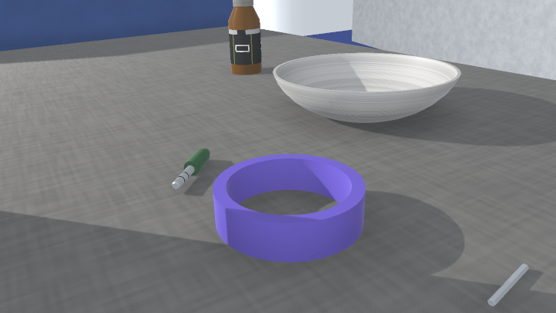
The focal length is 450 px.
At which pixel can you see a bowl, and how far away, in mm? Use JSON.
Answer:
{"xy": [365, 79], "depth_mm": 541}

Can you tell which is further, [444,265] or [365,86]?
[365,86]

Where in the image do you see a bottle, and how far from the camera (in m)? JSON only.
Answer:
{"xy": [245, 37], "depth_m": 0.639}

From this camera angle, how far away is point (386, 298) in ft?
0.71

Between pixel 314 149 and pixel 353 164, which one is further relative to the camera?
pixel 314 149

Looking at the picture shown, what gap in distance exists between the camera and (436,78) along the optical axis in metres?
0.49

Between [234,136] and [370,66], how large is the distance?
0.22 m

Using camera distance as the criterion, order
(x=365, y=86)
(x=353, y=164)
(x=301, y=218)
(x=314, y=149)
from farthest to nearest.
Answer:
(x=365, y=86), (x=314, y=149), (x=353, y=164), (x=301, y=218)

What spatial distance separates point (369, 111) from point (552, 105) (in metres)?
0.22

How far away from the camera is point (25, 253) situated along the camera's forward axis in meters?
0.25

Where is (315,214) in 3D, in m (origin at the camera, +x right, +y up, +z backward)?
(0.020, -0.030, -0.241)

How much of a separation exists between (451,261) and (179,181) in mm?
180

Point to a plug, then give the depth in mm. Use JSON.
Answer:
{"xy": [192, 167], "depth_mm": 338}

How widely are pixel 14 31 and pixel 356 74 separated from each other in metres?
0.81

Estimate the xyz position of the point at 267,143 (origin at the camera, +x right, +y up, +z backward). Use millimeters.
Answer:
(-9, 12, -403)

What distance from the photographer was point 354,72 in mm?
547

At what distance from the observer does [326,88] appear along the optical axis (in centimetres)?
53.1

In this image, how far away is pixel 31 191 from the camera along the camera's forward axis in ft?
1.06

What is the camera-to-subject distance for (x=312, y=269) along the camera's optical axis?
236mm

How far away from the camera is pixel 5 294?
22.0cm
